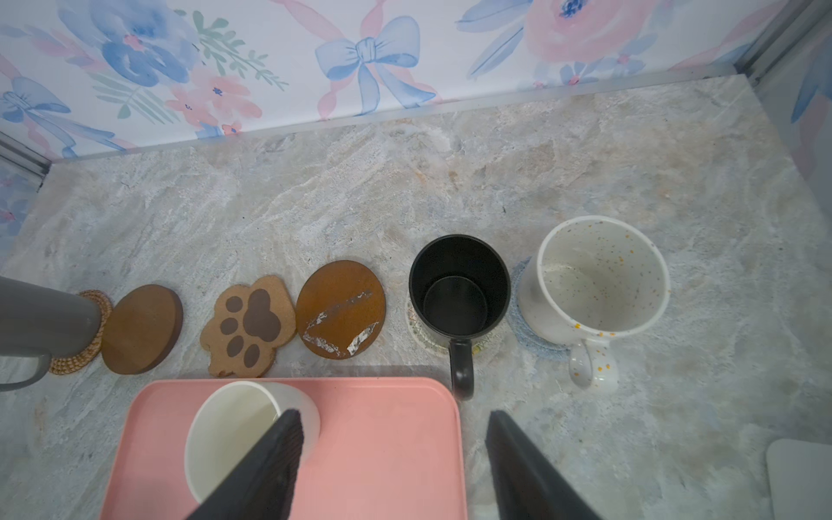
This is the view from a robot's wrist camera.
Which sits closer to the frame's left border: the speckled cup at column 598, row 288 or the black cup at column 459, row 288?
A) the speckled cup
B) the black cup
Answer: B) the black cup
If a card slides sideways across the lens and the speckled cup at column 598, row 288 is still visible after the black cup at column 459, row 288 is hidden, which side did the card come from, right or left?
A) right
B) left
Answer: B) left
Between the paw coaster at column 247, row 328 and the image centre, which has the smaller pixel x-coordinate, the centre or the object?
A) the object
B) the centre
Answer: A) the object
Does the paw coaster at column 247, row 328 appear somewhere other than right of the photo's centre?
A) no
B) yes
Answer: B) yes
